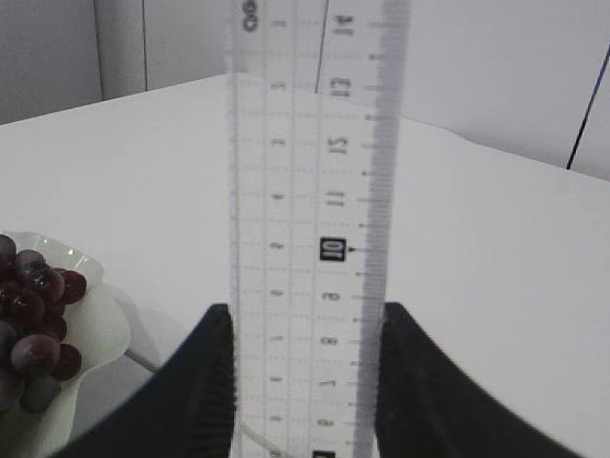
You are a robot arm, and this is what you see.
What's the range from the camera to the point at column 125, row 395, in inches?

It's 12.3 in away.

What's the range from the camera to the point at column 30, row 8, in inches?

It's 39.3 in away.

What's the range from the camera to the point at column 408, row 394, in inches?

It's 3.4 in away.

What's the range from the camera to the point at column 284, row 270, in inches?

It's 4.1 in away.

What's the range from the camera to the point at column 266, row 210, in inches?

It's 4.0 in away.

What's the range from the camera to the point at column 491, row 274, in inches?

It's 18.1 in away.

